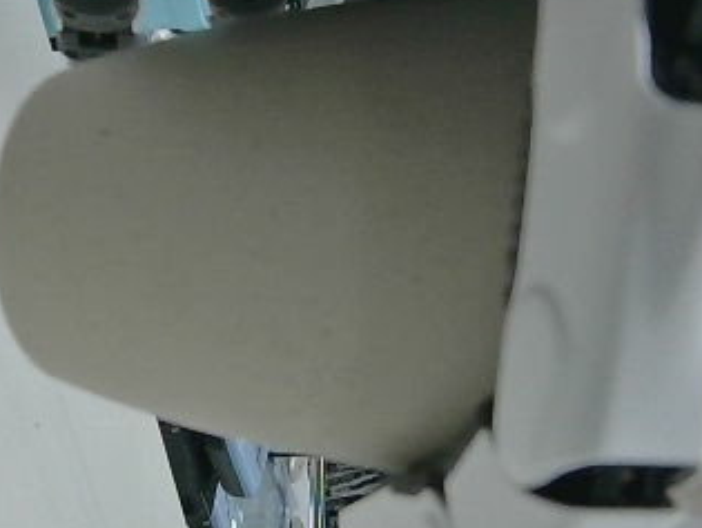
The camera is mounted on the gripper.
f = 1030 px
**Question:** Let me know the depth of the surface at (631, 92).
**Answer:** The surface at (631, 92) has a depth from the camera of 0.076 m.

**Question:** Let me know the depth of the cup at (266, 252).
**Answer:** The cup at (266, 252) has a depth from the camera of 0.113 m.

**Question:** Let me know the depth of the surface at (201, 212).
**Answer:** The surface at (201, 212) has a depth from the camera of 0.118 m.

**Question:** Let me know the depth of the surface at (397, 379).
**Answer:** The surface at (397, 379) has a depth from the camera of 0.108 m.

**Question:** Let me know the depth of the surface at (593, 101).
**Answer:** The surface at (593, 101) has a depth from the camera of 0.079 m.

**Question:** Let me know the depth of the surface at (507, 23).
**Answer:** The surface at (507, 23) has a depth from the camera of 0.106 m.

